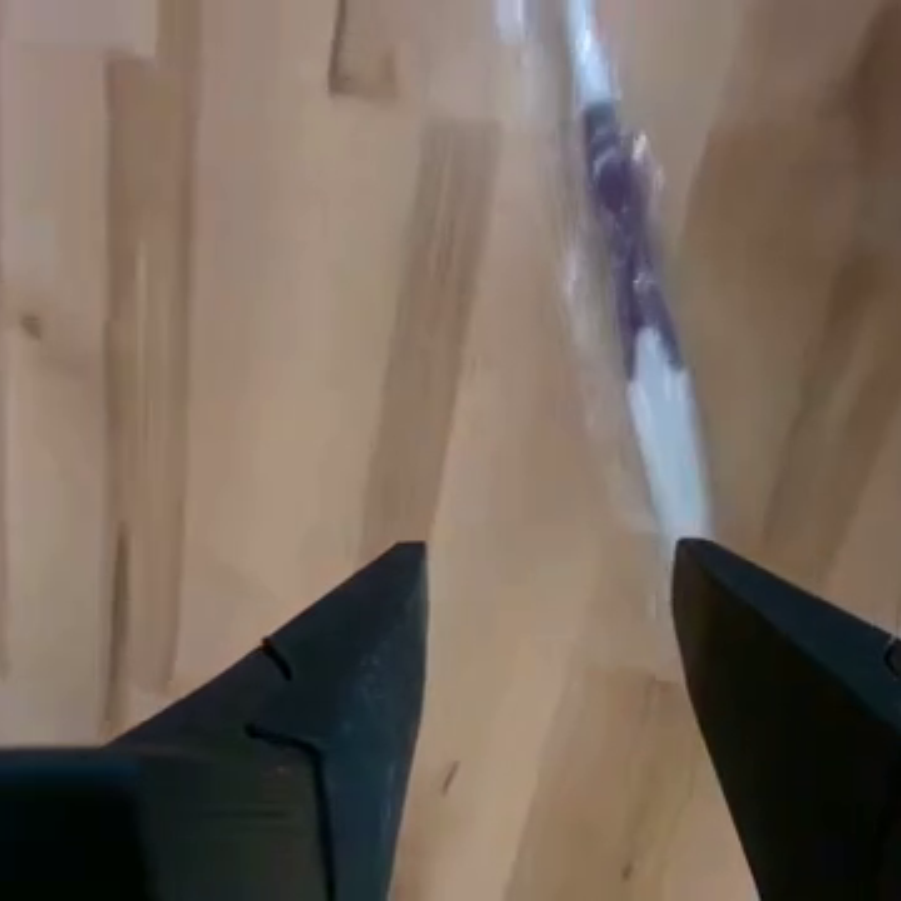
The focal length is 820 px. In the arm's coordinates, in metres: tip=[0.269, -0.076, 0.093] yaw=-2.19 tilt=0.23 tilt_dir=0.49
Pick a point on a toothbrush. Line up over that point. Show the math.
Toothbrush: at (664, 421)
Where the gripper would land: (613, 422)
Offset right in the image ≈ 0.012 m
Offset up in the image ≈ 0.001 m
Image right, in the arm's axes = (cos(yaw), sin(yaw)) = (cos(-2.19), sin(-2.19)) = (-0.580, -0.814)
Image up, in the arm's axes = (-sin(yaw), cos(yaw)) = (0.814, -0.580)
Move = offset right · image right + offset up · image up = 0.012 · (-0.580, -0.814) + 0.001 · (0.814, -0.580) = (-0.006, -0.010) m
Target = tip + move = (0.269, -0.076) + (-0.006, -0.010) = (0.263, -0.086) m
Length of the move = √((-0.006)² + (-0.010)²) = 0.012 m
Already lined up (within 0.02 m)? 0.012 < 0.02, so yes
